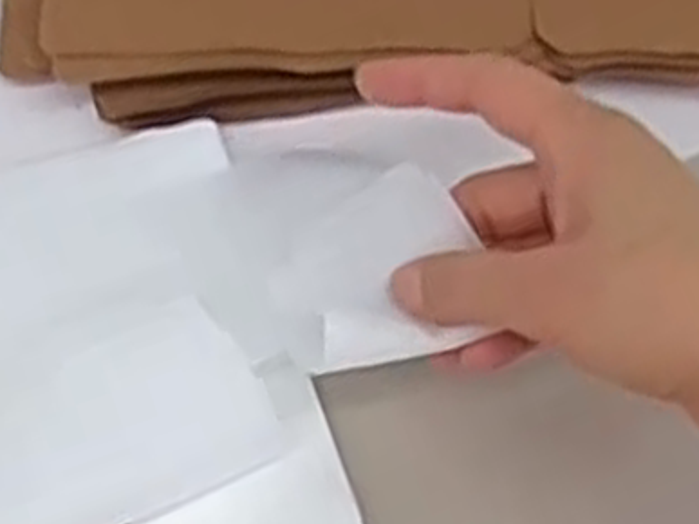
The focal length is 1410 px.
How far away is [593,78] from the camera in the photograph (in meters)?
0.49

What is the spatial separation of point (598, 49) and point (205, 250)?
0.16m

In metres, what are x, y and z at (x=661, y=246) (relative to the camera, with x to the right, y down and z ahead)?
(0.075, -0.004, 0.339)

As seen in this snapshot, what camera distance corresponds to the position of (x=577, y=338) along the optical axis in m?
0.35

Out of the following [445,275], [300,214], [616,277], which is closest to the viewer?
[616,277]

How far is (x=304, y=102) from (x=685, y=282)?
0.596ft

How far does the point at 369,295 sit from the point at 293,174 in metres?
0.06

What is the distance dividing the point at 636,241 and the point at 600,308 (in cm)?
1.8

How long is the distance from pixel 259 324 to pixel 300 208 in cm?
4.2

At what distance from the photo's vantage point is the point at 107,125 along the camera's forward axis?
48.0cm

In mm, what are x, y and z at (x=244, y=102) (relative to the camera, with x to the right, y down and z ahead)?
(-36, -54, 477)

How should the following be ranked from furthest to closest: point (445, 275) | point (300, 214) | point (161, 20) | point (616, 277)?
point (161, 20), point (300, 214), point (445, 275), point (616, 277)

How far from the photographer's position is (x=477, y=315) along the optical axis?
374 mm

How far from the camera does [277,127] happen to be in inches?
18.58

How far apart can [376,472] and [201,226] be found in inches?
3.79

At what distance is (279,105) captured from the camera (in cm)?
47.6

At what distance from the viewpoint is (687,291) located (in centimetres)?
33.2

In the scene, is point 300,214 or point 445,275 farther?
point 300,214

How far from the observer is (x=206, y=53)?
19.04 inches

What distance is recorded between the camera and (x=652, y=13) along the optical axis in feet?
1.65

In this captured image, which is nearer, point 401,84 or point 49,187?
point 401,84

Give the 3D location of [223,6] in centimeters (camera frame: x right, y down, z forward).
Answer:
(-4.4, -8.9, 49.2)
